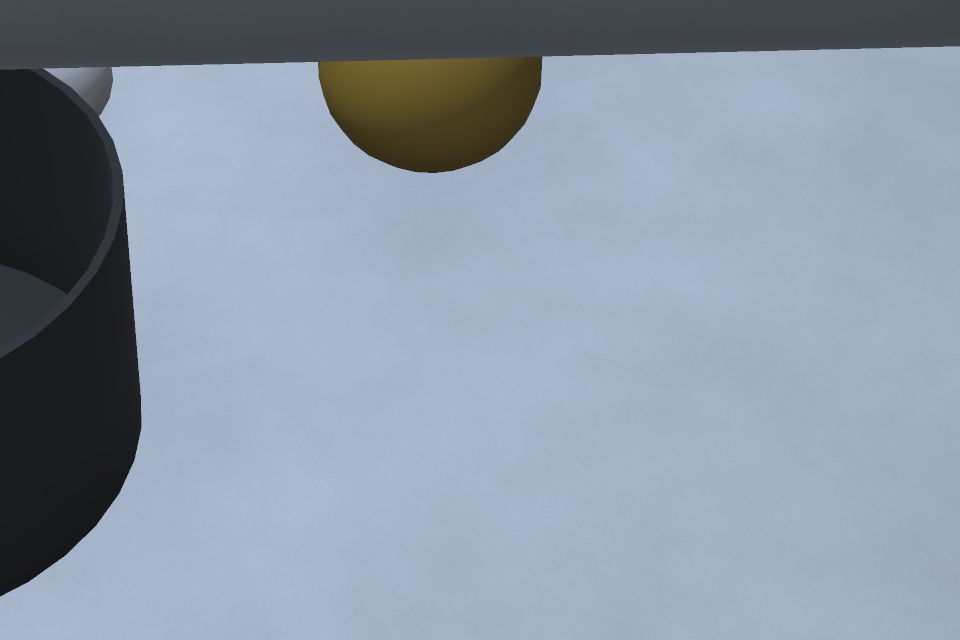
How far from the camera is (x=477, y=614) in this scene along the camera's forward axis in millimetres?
691

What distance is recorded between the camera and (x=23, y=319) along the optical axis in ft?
2.533

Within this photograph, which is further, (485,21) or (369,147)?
(369,147)

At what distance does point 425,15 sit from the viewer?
1.182 feet

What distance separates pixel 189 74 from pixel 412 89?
0.125 metres

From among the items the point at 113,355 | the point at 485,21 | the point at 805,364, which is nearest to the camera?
the point at 485,21

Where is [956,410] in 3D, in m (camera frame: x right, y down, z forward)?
(0.155, 0.029, 0.755)

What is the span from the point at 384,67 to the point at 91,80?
0.367ft

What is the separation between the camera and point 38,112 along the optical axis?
28.82 inches

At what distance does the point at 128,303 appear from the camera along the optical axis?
70.0cm

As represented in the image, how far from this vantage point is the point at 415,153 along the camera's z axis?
0.803 metres

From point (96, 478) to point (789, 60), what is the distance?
333 mm

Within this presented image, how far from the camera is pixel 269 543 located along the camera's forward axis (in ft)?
2.327

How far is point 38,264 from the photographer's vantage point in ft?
2.564

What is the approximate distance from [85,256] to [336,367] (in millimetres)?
89

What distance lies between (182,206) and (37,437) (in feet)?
0.576

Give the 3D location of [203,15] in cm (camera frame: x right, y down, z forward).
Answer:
(-4.2, -4.6, 35.1)

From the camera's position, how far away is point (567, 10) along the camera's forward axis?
36.5 centimetres

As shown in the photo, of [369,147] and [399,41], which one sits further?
[369,147]

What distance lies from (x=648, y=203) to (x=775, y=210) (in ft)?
0.148

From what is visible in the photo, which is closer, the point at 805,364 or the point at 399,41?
the point at 399,41

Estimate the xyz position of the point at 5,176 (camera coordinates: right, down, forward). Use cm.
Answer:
(-15.6, -4.7, 76.2)

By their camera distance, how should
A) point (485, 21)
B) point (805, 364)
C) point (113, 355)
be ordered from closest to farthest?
point (485, 21), point (113, 355), point (805, 364)
